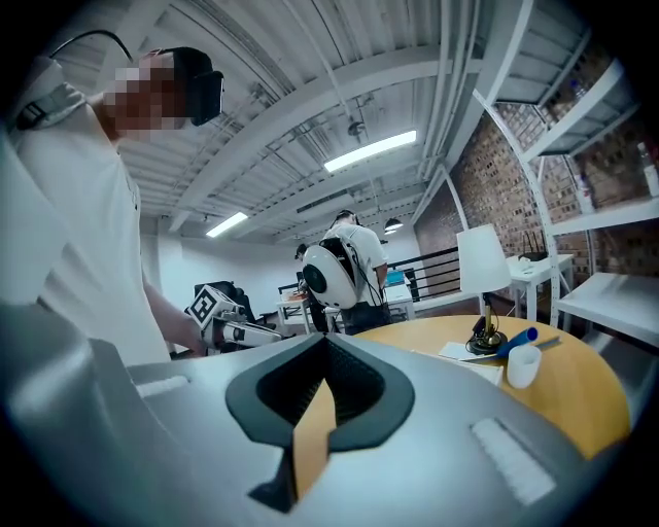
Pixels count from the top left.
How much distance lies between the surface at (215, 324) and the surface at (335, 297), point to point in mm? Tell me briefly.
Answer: Measured point to point, the surface at (215, 324) and the surface at (335, 297) are 630 millimeters apart.
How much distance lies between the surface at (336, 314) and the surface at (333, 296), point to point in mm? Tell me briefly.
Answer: Measured point to point, the surface at (336, 314) and the surface at (333, 296) are 540 millimeters apart.
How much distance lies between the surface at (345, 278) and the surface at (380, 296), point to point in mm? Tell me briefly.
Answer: Measured point to point, the surface at (345, 278) and the surface at (380, 296) are 333 millimeters apart.
